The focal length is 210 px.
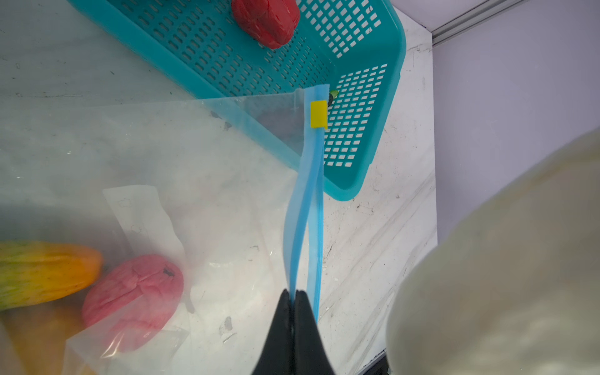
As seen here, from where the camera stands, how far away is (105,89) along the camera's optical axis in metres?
0.202

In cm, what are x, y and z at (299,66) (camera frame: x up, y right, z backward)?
(16.9, 0.7, -32.4)

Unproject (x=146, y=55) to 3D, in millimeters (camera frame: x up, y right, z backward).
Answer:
(79, -96, -137)

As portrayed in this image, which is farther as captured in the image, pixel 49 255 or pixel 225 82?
pixel 225 82

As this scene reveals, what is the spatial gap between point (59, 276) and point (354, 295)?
400 millimetres

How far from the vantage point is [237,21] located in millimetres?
259

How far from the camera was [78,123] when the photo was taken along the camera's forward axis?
0.628 feet

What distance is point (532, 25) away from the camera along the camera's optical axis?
1.519ft

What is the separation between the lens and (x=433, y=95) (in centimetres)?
58.3

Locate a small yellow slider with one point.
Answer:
[318, 114]

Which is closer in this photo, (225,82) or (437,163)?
(225,82)

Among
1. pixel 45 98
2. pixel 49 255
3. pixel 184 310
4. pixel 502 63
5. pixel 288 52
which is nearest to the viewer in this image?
pixel 49 255

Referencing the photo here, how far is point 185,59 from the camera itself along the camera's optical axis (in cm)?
23.9

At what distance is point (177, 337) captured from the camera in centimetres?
23.6

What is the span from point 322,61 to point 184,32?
0.205m

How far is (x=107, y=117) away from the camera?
0.203 m

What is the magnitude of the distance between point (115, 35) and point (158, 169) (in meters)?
0.124

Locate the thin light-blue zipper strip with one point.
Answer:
(305,211)

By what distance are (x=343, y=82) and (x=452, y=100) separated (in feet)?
1.414
